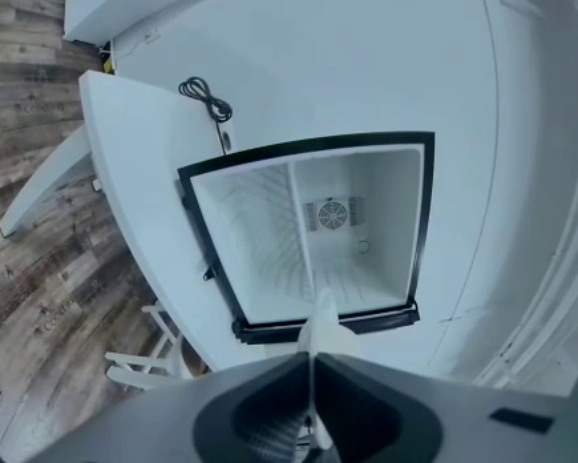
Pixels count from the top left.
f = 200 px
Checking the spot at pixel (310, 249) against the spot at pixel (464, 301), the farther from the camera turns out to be the spot at pixel (464, 301).
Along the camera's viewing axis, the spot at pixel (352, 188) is 537 mm out.
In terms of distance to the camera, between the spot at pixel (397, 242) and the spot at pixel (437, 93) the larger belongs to the spot at pixel (437, 93).
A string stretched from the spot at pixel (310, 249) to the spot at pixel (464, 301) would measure 1650 mm.
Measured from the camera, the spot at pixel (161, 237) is 312 mm away.
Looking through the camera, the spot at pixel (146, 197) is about 289 mm away.
